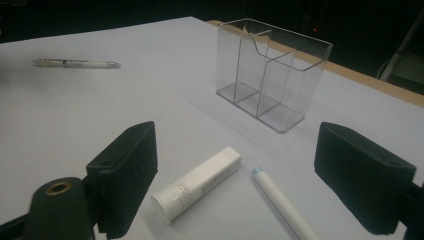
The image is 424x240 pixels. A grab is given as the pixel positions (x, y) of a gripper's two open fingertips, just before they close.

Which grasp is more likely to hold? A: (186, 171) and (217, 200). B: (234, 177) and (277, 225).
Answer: A

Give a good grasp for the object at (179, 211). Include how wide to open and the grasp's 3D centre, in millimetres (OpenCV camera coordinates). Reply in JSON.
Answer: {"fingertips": [[165, 180], [239, 190]], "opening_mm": 68, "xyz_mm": [-9, 60, 199]}

